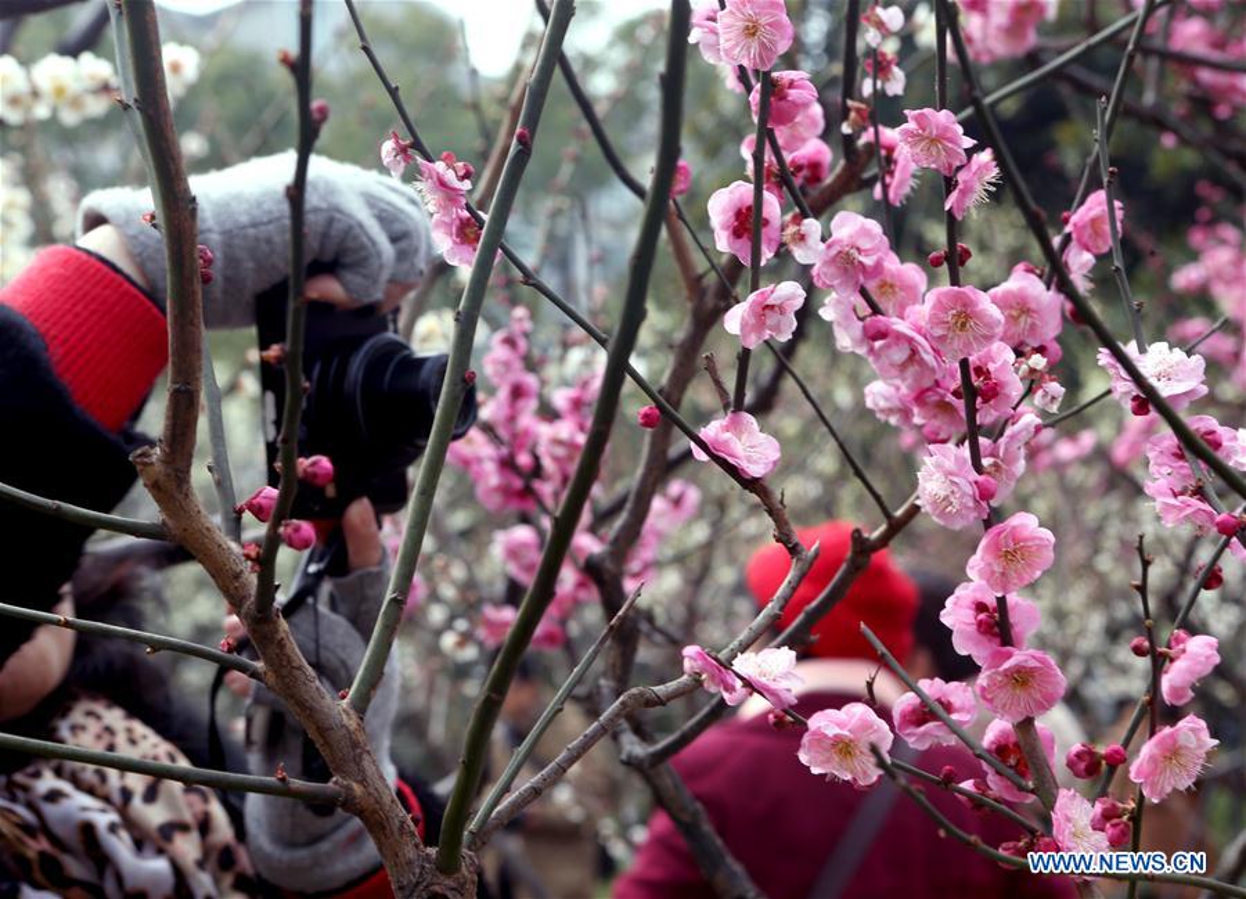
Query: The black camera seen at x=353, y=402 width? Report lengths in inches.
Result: 5.1 in
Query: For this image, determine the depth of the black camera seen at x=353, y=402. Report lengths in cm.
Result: 101.7 cm
